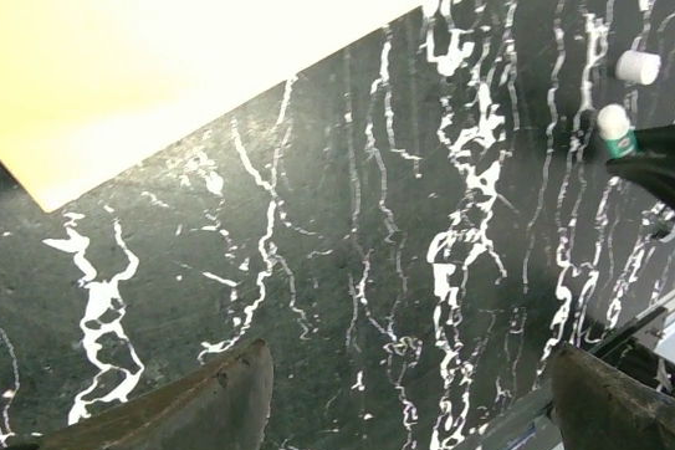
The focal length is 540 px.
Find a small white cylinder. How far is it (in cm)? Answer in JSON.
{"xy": [638, 67], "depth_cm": 36.8}
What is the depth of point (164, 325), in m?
0.233
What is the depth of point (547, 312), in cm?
46.8
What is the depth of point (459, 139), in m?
0.304
